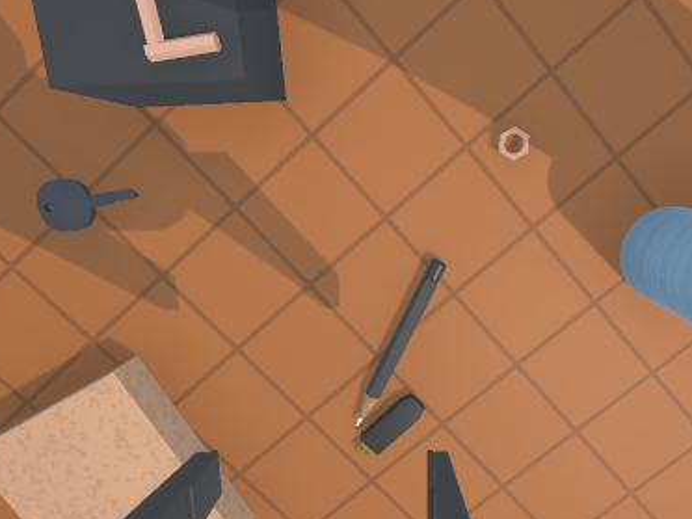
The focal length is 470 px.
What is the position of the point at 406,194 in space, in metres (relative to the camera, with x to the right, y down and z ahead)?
(0.030, -0.031, 0.217)

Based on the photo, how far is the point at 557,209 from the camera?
208mm

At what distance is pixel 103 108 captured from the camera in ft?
0.760

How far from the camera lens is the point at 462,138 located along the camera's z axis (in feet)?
0.685

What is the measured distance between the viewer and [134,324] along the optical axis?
25.0cm

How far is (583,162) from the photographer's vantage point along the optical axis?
0.662 ft

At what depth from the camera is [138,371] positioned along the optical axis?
0.812 feet

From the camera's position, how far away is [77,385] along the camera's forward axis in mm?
262

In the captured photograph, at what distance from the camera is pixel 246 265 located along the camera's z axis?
236 millimetres

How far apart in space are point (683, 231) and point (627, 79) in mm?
76

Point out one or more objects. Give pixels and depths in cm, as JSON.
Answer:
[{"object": "pencil", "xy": [402, 335], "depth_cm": 22.3}, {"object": "nut", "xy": [521, 138], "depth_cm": 20.0}, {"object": "plug", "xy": [389, 425], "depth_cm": 23.4}, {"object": "hex key", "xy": [149, 12], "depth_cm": 16.2}, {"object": "box", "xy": [103, 467], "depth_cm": 24.4}]

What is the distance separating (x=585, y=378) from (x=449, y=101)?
6.01 inches

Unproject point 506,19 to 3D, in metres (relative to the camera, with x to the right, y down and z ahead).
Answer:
(0.071, -0.105, 0.196)
